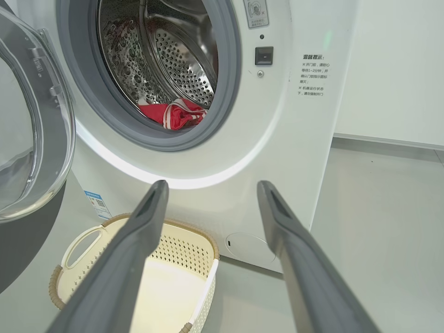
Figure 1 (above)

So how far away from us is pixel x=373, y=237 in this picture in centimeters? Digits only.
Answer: 61.2
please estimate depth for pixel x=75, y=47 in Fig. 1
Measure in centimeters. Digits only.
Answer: 38.0
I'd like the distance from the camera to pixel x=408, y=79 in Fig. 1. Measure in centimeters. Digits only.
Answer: 74.3
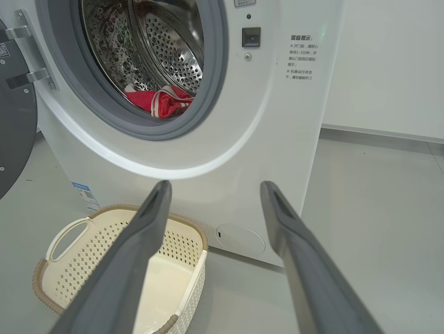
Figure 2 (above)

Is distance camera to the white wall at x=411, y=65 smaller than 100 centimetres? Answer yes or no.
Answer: Yes.
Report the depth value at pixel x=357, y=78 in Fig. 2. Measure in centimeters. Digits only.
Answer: 78.3
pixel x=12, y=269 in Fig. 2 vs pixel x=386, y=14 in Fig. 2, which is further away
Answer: pixel x=386, y=14 in Fig. 2
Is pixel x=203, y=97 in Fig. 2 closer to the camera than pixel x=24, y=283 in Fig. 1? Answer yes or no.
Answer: Yes.
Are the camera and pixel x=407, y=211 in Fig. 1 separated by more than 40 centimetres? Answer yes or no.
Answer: Yes.
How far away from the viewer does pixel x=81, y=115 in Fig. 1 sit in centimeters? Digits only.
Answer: 45.3
